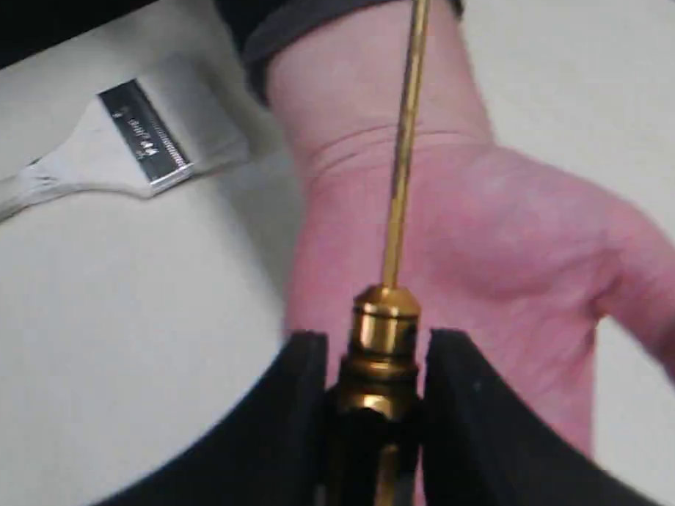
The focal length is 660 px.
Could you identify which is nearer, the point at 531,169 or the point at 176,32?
the point at 531,169

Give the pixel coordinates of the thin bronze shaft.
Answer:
(405, 135)

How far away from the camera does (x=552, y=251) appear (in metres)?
0.181

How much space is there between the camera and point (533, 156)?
41.9 cm

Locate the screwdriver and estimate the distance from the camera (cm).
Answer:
(382, 334), 10.8 cm

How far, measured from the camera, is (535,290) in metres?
0.185

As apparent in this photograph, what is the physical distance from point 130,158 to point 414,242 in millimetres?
275

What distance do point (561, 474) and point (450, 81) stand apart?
16.5 cm

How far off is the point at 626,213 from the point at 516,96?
0.284 meters

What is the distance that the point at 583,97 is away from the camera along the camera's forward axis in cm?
44.4

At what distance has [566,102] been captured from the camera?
443 millimetres

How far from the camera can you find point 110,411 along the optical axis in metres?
0.342

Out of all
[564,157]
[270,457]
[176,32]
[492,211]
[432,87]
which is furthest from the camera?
[176,32]

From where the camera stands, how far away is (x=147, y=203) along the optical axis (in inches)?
16.09

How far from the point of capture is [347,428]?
3.24 inches

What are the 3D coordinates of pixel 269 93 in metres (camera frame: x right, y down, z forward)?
(-0.025, -0.060, 0.245)

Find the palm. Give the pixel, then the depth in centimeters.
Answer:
[482, 230], 18.4 centimeters

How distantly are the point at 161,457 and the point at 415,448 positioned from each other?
280mm

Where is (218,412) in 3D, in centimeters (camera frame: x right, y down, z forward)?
(-6.0, 8.1, 33.9)

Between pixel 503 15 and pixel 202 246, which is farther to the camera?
pixel 503 15

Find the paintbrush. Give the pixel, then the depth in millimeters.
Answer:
[115,150], 416 millimeters
